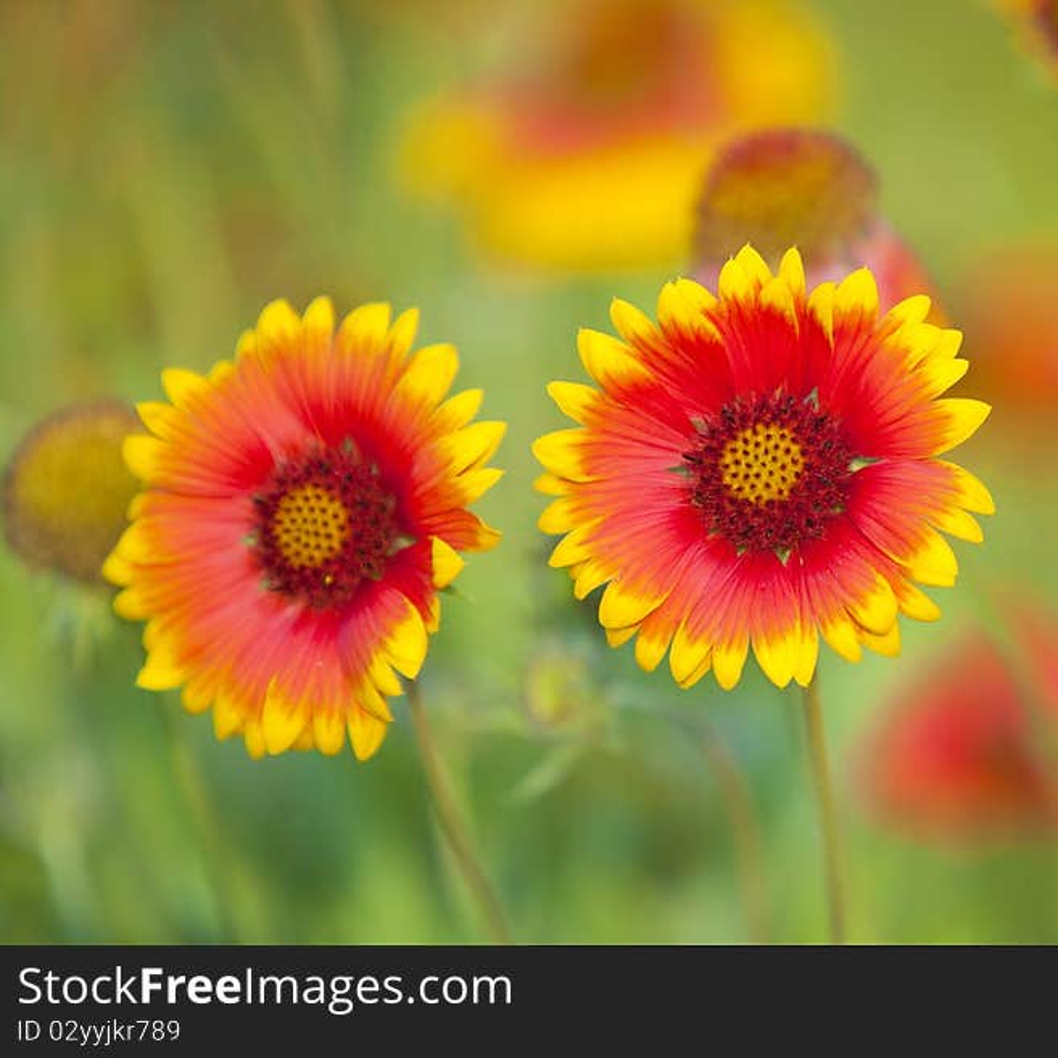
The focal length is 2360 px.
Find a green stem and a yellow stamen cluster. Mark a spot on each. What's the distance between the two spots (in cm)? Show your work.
Green stem: at (456, 823), depth ≈ 31.9 cm
Yellow stamen cluster: at (762, 464), depth ≈ 30.3 cm
Gap across the image ≈ 6.3 cm
Depth gap = 31.9 - 30.3 = 1.6 cm
Straight-line distance = sqrt(gap across the image^2 + depth gap^2) = sqrt(6.3^2 + 1.6^2) = 6.5 cm
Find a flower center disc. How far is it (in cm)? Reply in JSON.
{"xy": [324, 527], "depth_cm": 31.0}
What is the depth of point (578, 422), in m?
0.30
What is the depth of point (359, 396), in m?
0.31
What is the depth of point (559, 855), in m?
0.44
